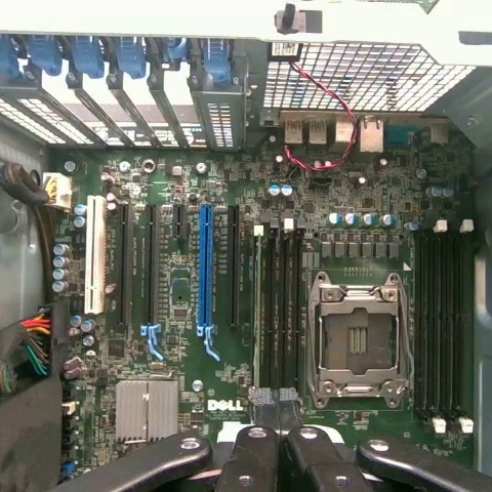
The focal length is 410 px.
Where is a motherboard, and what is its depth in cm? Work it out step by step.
Position in the image: (229, 281)
Opposite edges: (69, 304), (468, 297)
Span in the image = √((468 - 69)² + (304 - 297)²) = 399 px
Actual span ≈ 30.4 cm
Depth = focal length · actual span / span in the image = 410 · 30.4 / 399 = 31.2 cm
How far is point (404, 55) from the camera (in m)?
0.202
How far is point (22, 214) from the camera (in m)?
0.268
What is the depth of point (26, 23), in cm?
15.8
